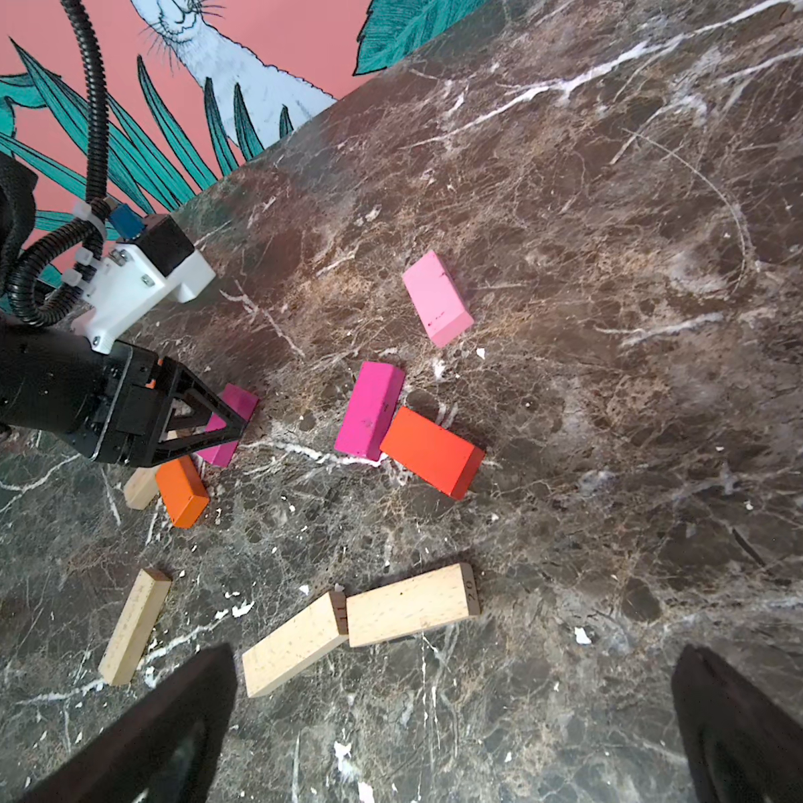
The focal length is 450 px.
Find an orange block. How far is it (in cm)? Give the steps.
Pixel: (435, 453)
Edge pixels: (418, 475), (444, 429)
Size in pixels = √((444 - 418)² + (475 - 429)²) = 53 px
Actual size ≈ 2.9 cm
Depth = focal length × actual size / size in pixels = 450 × 2.9 / 53 = 24.6 cm
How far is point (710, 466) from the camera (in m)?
0.205
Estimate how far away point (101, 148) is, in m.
0.252
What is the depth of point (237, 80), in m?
0.489
